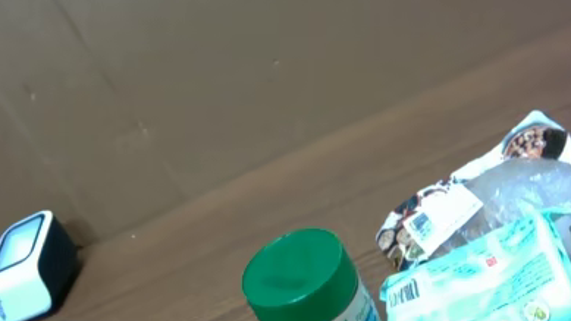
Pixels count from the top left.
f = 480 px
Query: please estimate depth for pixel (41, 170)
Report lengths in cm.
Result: 62.9
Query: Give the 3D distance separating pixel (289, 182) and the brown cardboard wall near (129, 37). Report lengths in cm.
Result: 26.0
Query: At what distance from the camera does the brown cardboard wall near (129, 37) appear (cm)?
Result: 56.4
